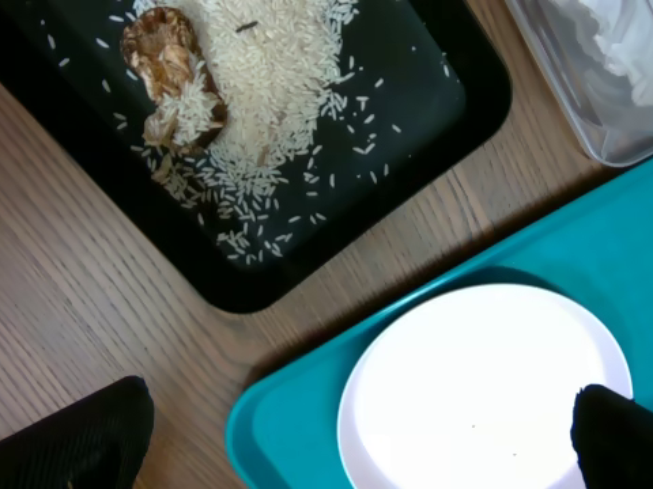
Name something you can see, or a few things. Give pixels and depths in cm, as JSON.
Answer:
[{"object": "plate", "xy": [486, 387], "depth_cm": 28.1}]

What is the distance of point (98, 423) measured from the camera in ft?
0.262

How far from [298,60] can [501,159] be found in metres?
0.127

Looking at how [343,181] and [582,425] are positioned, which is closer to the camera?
[582,425]

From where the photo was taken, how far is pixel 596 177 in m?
0.252

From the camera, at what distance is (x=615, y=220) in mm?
254

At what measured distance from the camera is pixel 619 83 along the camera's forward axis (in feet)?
0.685

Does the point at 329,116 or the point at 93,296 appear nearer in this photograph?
the point at 329,116

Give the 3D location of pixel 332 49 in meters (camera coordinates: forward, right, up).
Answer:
(0.234, 0.004, 0.103)

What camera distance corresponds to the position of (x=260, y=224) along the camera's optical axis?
0.259 m

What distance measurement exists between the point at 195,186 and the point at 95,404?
0.186 m

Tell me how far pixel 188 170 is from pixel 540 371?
25.1cm

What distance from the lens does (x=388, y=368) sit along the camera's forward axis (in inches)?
10.92

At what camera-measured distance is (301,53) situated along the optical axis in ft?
0.767

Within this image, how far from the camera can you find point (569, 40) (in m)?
0.219

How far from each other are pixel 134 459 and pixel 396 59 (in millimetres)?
217

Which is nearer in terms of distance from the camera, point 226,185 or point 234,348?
point 226,185

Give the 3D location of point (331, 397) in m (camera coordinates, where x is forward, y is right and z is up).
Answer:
(0.286, 0.004, -0.099)
